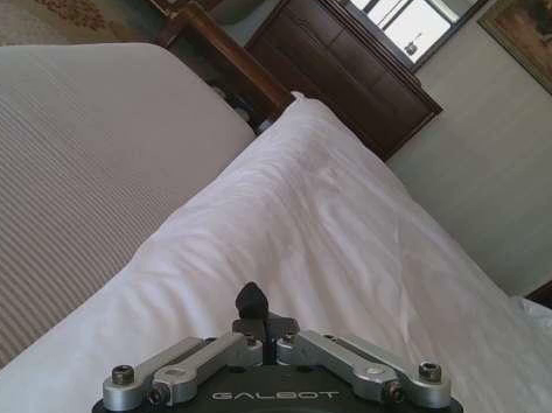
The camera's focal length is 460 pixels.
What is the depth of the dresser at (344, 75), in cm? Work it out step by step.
Physical size ≈ 113.0 cm
Edges: (274, 10), (410, 136)
Apparent size = sqrt((410 - 274)^2 + (136 - 10)^2) = 185 px
Distance from the camera = focal length * physical size / apparent size = 460 * 113.0 / 185 = 281.0 cm
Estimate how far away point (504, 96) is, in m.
3.036
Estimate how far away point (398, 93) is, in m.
2.760
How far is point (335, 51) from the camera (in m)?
2.763
